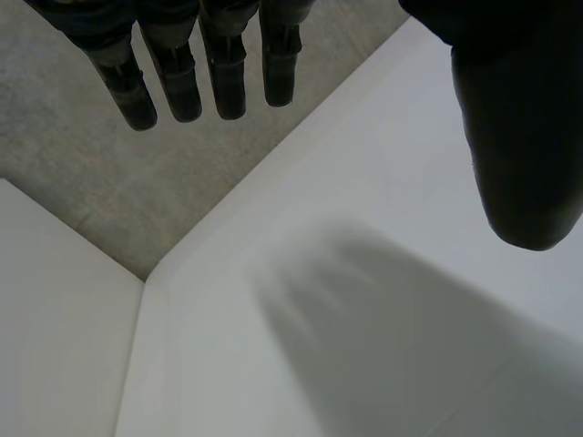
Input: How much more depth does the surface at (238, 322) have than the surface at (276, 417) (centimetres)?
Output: 9.9
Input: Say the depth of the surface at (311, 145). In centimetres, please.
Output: 50.8
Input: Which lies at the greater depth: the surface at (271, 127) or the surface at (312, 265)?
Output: surface at (271, 127)
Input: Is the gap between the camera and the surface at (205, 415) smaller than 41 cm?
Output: Yes.
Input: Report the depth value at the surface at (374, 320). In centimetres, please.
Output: 21.0
